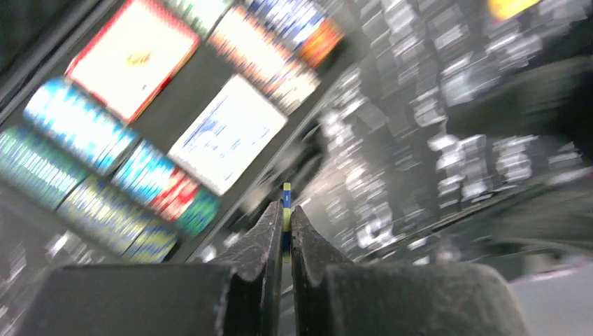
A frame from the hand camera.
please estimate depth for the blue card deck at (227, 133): 29.6 centimeters
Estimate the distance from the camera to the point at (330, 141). 38.5 centimeters
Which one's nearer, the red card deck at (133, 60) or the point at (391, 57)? the red card deck at (133, 60)
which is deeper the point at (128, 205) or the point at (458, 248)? the point at (458, 248)
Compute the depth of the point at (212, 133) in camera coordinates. 29.2 centimeters
